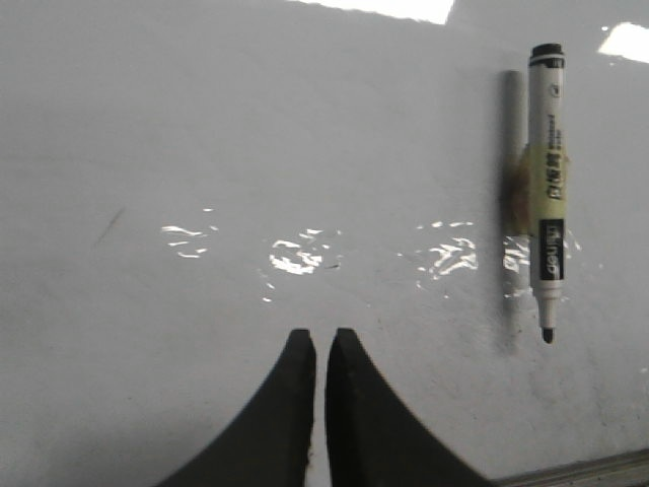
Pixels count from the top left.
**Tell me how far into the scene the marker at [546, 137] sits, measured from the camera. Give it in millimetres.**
230 millimetres

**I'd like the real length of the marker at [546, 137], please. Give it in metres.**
0.137 metres

